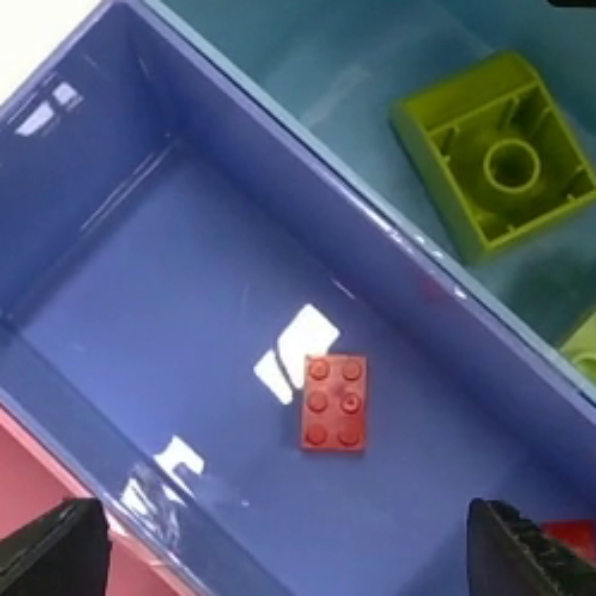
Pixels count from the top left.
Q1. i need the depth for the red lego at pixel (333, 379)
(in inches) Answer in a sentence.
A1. The camera is separated from the red lego at pixel (333, 379) by 9.0 inches.

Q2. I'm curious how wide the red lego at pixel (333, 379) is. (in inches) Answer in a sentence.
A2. The true width of the red lego at pixel (333, 379) is 0.6 inches.

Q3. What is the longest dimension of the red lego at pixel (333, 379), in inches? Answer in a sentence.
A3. In the real world, the longest dimension of the red lego at pixel (333, 379) is about 0.9 inches.

